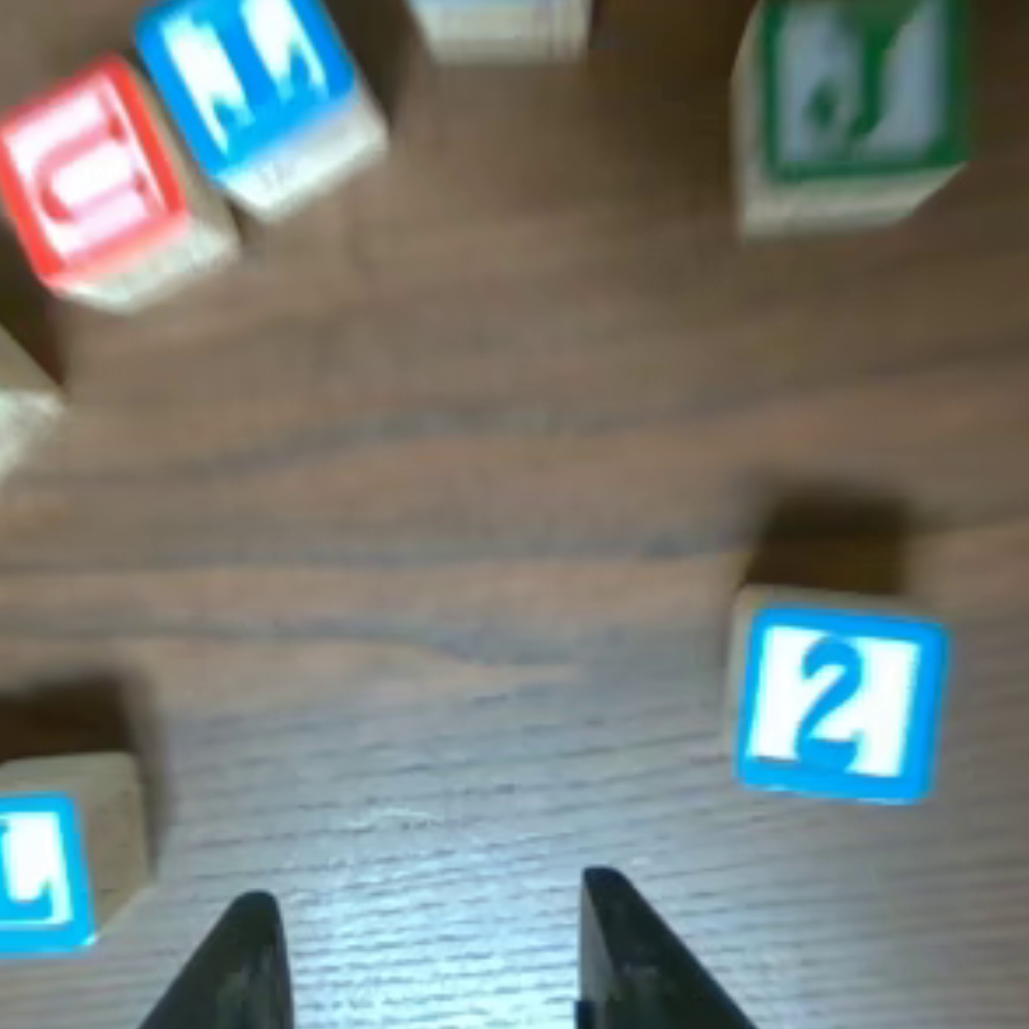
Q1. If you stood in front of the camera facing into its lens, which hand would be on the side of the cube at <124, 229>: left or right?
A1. right

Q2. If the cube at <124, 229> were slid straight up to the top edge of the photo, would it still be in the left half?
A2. yes

